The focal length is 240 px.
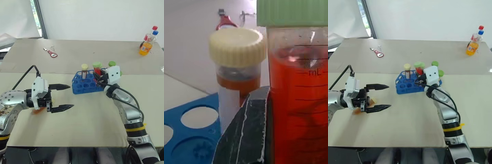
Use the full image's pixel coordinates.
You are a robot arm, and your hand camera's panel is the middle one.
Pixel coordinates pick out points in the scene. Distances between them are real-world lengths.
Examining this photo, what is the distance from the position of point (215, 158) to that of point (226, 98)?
0.296ft

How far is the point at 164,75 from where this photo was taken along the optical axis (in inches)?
13.56

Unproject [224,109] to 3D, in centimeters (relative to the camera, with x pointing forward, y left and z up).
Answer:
(15.4, 1.3, -1.7)

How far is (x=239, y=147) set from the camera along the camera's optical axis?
62 mm

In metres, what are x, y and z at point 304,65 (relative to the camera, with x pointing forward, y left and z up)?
(0.076, -0.019, 0.005)

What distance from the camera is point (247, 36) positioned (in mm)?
146

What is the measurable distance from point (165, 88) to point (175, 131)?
0.167m

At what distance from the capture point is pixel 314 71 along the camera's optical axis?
0.076 metres

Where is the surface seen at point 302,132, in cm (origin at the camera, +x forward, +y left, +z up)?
(8.1, -1.9, -1.7)

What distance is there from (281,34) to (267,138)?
0.110 feet

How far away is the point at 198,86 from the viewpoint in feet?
1.052

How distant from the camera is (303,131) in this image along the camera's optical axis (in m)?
0.081

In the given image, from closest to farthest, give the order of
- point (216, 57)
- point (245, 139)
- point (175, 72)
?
point (245, 139)
point (216, 57)
point (175, 72)

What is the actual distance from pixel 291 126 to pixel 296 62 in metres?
0.022

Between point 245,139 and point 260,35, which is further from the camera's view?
point 260,35

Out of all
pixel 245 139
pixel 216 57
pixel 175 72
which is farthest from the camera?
pixel 175 72

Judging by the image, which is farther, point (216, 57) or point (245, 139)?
point (216, 57)

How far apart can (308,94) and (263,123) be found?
0.065 ft

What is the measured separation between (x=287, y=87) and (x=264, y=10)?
0.087 feet

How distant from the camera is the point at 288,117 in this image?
3.21 inches

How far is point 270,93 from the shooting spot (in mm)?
88
